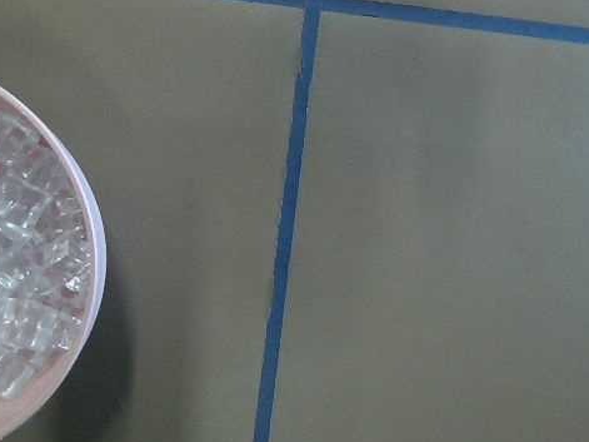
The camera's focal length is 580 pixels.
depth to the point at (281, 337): 38 cm
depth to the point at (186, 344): 38 cm
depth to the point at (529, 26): 37 cm
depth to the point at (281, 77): 37 cm
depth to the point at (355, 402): 38 cm
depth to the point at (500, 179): 38 cm
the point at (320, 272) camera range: 38 cm
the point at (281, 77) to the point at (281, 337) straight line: 17 cm
